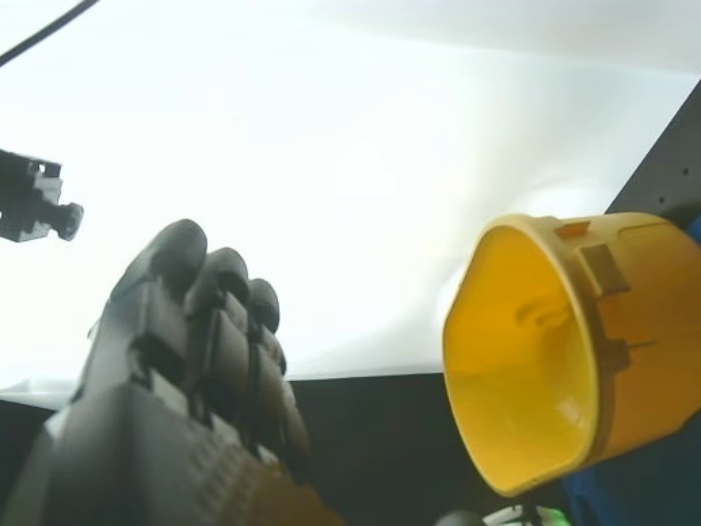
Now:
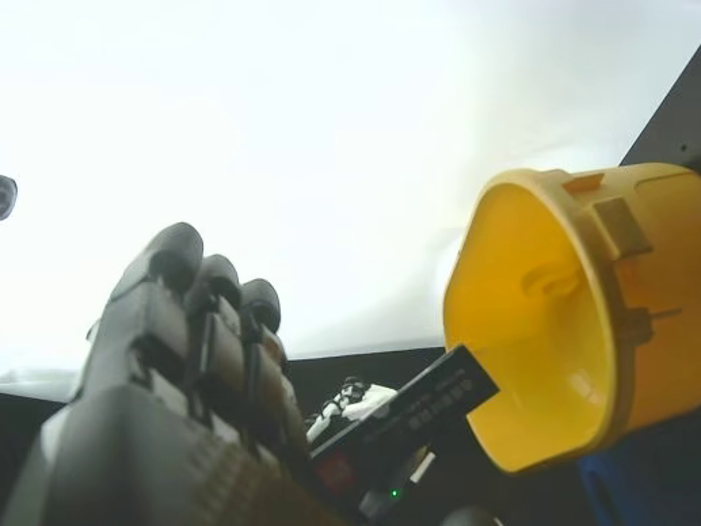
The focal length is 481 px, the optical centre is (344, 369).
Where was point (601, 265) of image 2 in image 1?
[586, 300]
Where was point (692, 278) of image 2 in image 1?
[665, 315]
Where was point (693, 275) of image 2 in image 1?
[666, 313]
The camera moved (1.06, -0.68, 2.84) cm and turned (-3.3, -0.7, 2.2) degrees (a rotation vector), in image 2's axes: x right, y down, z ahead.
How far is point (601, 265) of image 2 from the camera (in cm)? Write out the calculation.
Match in image 1: (586, 300)
Lens distortion: too large to triangulate
Estimated depth: about 21.2 cm
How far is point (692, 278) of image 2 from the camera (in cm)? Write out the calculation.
Match in image 1: (665, 315)
Lens distortion: too large to triangulate
Estimated depth: about 22.3 cm
